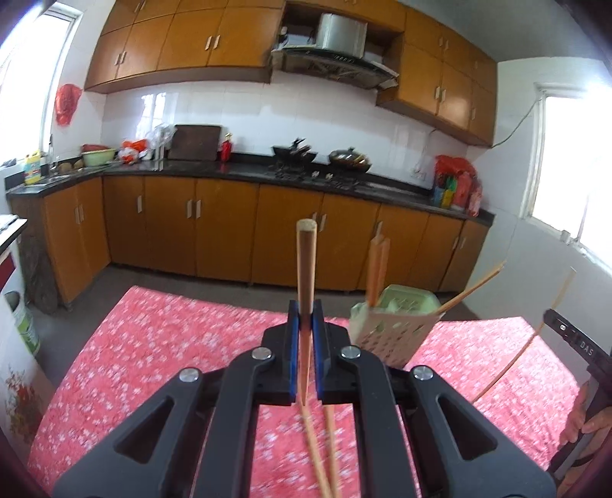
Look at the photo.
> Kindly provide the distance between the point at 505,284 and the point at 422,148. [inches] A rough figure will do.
56 in
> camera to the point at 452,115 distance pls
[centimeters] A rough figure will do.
141 cm
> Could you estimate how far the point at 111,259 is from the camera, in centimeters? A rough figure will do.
138 cm
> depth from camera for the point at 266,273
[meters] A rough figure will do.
1.57 m
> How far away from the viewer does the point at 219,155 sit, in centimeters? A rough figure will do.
169 cm
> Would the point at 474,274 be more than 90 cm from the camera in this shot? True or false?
true
